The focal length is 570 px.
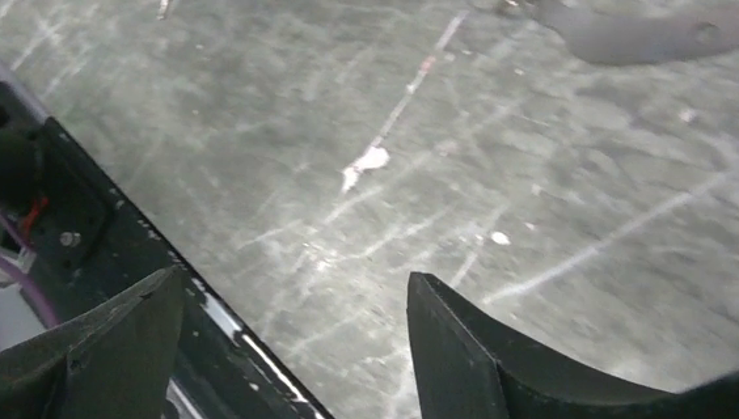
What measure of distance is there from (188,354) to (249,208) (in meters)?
0.10

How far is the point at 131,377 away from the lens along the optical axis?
0.10 meters

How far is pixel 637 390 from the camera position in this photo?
7.4cm

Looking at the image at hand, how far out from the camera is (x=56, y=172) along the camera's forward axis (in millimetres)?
411

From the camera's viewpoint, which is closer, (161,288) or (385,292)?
(161,288)

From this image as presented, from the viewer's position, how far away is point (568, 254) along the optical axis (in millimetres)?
270

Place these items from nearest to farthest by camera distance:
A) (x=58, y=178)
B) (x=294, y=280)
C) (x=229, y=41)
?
(x=294, y=280) → (x=229, y=41) → (x=58, y=178)

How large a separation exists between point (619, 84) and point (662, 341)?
0.11 metres

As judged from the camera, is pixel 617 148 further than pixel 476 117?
No

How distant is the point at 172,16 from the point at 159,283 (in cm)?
31.6

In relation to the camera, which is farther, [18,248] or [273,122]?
[18,248]

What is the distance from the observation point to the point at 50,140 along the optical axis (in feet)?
1.39

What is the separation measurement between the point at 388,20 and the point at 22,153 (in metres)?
0.29

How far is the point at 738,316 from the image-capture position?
243 millimetres

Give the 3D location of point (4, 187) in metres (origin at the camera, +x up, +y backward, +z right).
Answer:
(0.016, -0.390, -0.266)

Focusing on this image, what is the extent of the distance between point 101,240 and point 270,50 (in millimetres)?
187

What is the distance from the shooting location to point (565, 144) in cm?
27.4

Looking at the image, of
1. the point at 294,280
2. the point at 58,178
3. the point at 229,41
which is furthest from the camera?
the point at 58,178

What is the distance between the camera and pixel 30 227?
1.375 feet

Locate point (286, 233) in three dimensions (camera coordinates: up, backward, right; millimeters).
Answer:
(-14, -334, -50)

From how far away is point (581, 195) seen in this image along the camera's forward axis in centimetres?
27.0

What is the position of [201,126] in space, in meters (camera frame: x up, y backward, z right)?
(0.055, -0.368, -0.112)

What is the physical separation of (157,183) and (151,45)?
3.99 inches
